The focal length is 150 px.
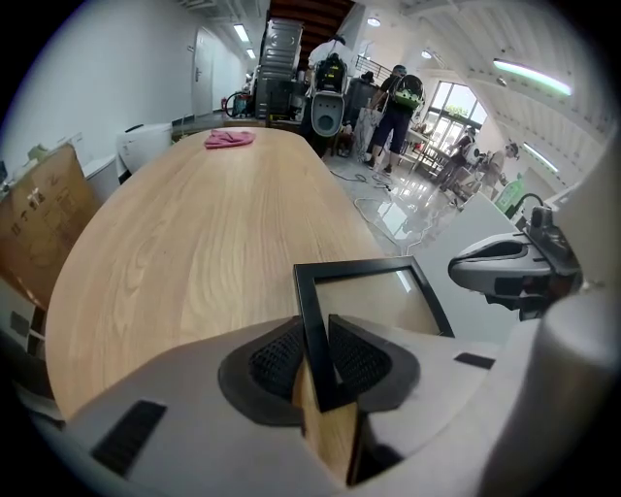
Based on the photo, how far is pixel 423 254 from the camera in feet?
2.988

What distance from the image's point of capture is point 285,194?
0.216 m

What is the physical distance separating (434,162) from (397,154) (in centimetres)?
202.1

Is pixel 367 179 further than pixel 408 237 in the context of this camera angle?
Yes

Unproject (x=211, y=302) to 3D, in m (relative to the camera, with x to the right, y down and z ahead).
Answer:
(-0.083, 0.046, 0.099)

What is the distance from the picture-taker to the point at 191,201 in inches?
6.61

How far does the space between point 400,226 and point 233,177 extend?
3.863ft

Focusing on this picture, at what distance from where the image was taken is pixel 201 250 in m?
0.126

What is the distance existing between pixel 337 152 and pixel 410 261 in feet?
7.615

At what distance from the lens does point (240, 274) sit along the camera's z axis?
121 millimetres

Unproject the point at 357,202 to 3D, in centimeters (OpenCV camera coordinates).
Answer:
(35.7, -35.1, 114.4)

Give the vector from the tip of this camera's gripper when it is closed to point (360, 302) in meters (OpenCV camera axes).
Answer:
(0.033, -0.003, 0.010)

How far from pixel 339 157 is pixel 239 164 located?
2016 mm

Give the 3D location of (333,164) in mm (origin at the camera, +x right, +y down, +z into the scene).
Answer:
(234, -974, 1626)

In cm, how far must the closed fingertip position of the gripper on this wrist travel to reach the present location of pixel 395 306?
7.1

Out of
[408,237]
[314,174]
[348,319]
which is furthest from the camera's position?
[408,237]

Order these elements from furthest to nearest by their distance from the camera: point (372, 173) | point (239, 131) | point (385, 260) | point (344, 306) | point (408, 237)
point (372, 173)
point (408, 237)
point (239, 131)
point (385, 260)
point (344, 306)

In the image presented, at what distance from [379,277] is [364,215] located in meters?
0.974

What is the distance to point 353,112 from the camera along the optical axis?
1871 millimetres

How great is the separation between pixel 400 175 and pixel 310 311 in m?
2.760

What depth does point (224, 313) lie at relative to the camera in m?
0.097

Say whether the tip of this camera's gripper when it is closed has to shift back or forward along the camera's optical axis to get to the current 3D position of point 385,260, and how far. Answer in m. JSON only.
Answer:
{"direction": "forward", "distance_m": 0.033}

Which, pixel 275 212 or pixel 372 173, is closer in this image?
pixel 275 212

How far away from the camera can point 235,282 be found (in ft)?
0.378

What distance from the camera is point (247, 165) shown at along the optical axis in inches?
10.39

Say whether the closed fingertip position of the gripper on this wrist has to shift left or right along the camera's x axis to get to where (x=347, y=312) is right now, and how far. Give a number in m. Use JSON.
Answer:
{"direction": "right", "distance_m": 0.021}

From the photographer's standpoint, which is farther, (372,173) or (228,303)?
(372,173)
